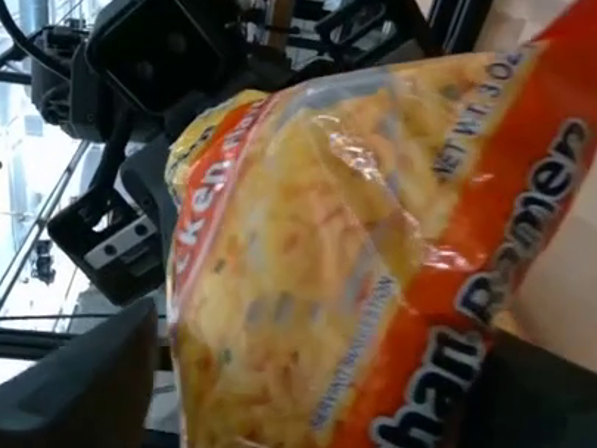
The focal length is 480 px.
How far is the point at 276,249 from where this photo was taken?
8.9 cm

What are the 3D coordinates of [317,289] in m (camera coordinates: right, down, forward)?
(0.003, 0.011, 0.083)

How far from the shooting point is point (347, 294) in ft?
0.265

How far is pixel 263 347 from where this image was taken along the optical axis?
84 millimetres

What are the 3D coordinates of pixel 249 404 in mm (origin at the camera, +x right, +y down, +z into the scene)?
(-9, 32, 83)

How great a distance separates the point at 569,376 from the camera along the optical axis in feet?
0.234

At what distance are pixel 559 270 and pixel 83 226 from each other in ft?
1.012

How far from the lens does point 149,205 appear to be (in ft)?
0.646

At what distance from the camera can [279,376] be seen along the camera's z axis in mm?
82

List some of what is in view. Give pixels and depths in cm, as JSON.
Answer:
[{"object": "packet", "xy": [355, 264], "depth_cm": 8.1}]

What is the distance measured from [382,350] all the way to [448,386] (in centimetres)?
1.1

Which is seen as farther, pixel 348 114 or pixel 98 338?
pixel 348 114

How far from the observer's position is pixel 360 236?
0.271 feet

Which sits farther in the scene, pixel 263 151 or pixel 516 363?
pixel 263 151

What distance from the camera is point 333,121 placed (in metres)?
0.094

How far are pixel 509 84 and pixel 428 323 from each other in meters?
0.041
